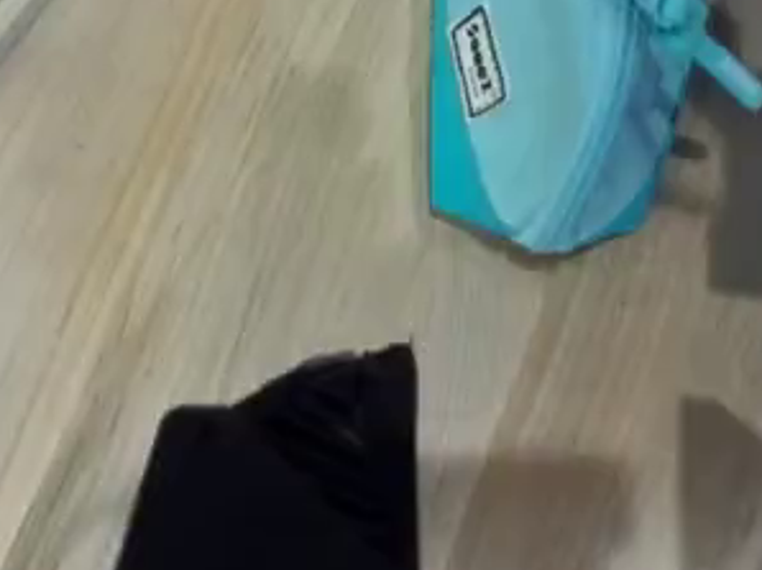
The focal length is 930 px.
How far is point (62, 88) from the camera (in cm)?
34.4
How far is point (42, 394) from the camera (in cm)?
31.9
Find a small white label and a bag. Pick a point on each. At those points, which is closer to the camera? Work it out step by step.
Small white label: pixel (476, 62), depth ~ 29.9 cm
Bag: pixel (568, 39), depth ~ 26.2 cm
Comparison: 26.2 < 29.9
Closer: bag
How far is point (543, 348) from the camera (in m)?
0.324
